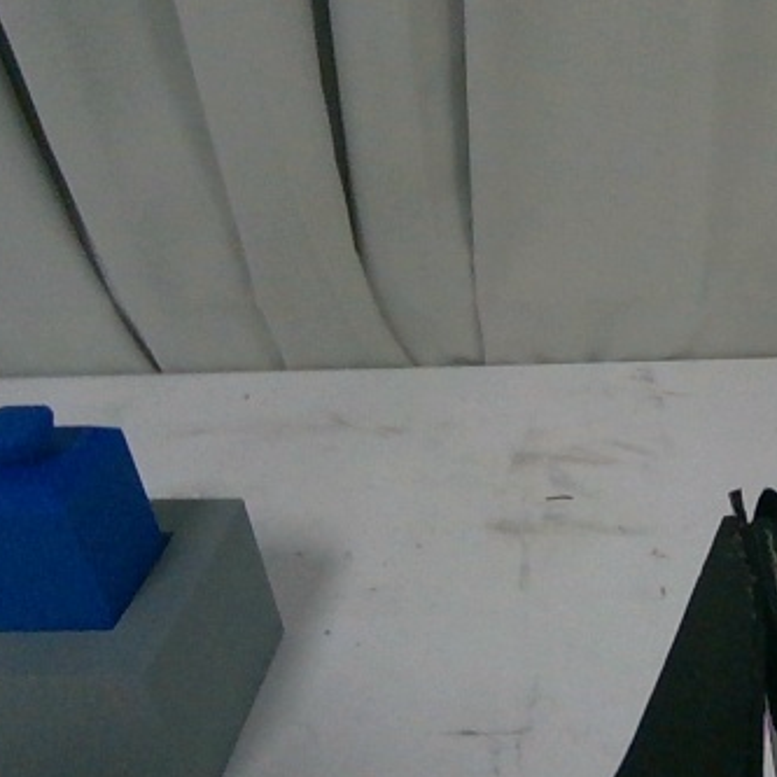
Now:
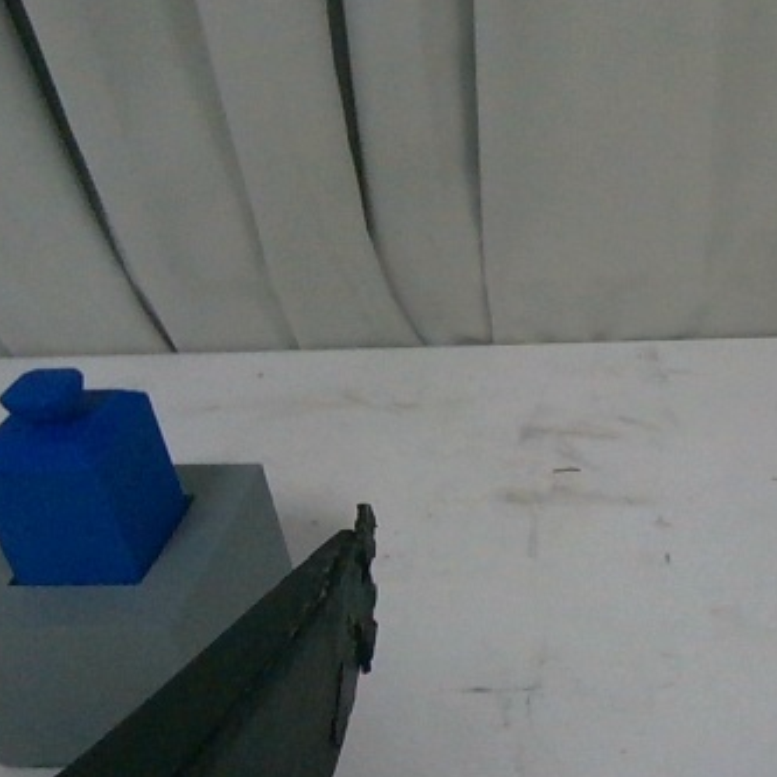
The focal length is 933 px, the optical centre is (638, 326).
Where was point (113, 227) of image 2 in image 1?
[94, 246]
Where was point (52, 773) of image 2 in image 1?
out of view
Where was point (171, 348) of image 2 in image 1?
[155, 369]
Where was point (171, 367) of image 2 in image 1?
[155, 389]
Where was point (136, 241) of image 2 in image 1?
[118, 260]
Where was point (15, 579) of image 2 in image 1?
out of view
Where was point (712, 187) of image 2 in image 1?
[709, 207]
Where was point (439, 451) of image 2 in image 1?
[429, 477]
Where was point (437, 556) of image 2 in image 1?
[425, 589]
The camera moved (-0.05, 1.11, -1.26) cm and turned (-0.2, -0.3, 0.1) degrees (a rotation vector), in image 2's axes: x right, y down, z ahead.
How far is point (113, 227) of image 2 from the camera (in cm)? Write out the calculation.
Match in image 1: (94, 246)
Lens distortion: small
With the camera's turn undone = (94, 246) rotated by (0.2, 0.3, -0.1) degrees = (100, 244)
Shift in y = 244 - 227 = 17 px
Pixels from centre = 244 - 326 = -82 px
Depth = (focal length * move down - pixels from centre * move ahead) / shift = (933 * 1.11 - (-82) * (-1.26)) / 17 = (1035.63 - 103.32) / 17 = 932.31 / 17 = 54.8 cm
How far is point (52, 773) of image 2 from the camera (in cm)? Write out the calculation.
Match in image 1: out of view, so can't triangulate
Estimated depth: about 35.6 cm
